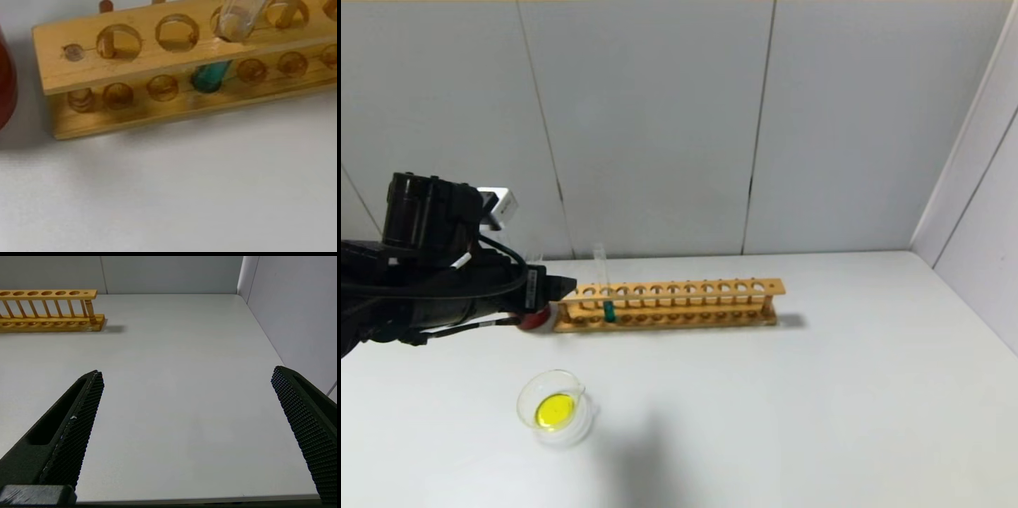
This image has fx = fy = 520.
pixel <107, 45> distance to camera: 0.267 metres.
pixel <70, 87> depth: 0.258 metres.
range delta pixel <186, 93> minus pixel <176, 61>: 0.076 metres.
pixel <251, 155> camera range: 0.343 metres.
lens-to-pixel <113, 224> distance: 0.321 metres.
pixel <286, 84> depth from viewpoint: 0.348 metres.
pixel <251, 155> to pixel <107, 45> straight line: 0.129 metres.
